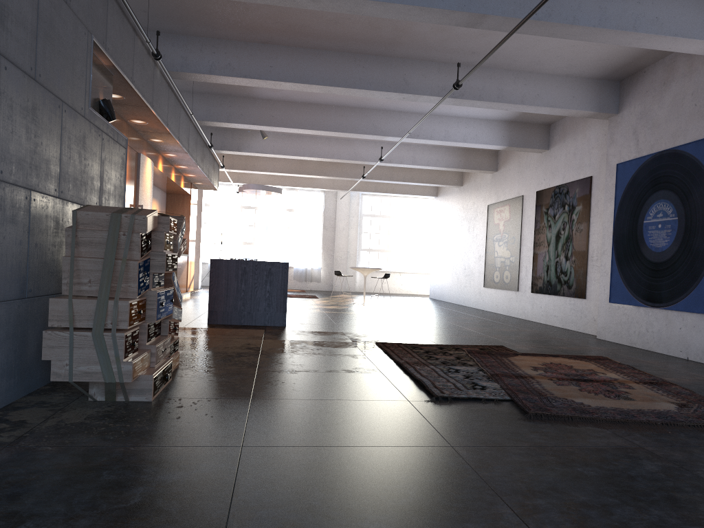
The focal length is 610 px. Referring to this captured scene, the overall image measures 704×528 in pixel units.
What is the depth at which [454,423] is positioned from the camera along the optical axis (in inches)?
148

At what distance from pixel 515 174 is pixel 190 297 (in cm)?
833

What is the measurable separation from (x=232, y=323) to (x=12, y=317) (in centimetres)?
531

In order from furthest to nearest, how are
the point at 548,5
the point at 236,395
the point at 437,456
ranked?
the point at 548,5, the point at 236,395, the point at 437,456

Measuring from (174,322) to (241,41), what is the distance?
4906 millimetres

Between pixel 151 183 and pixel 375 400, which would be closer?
pixel 375 400

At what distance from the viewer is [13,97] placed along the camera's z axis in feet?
11.7

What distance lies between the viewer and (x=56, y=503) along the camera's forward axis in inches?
89.4

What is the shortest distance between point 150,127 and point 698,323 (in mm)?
7520

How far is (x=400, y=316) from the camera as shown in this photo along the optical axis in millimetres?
12108

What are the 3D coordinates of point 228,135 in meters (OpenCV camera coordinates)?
(-3.44, -3.27, 14.01)

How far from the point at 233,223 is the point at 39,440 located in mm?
19817

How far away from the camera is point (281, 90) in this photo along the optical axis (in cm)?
1066

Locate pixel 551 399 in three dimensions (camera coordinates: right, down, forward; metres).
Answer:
(1.27, 0.89, 4.47)

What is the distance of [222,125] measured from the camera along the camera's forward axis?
11.4 meters

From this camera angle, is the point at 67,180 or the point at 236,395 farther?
the point at 67,180

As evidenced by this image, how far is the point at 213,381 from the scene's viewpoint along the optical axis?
4718 millimetres

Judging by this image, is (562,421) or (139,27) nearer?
(562,421)

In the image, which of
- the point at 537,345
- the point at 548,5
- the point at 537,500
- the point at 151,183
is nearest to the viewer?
the point at 537,500

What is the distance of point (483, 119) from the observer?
39.2 ft

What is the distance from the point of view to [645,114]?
28.2 feet

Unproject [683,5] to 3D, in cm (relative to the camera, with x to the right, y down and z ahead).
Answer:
(316, -280, 629)

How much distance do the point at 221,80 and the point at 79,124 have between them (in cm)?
413
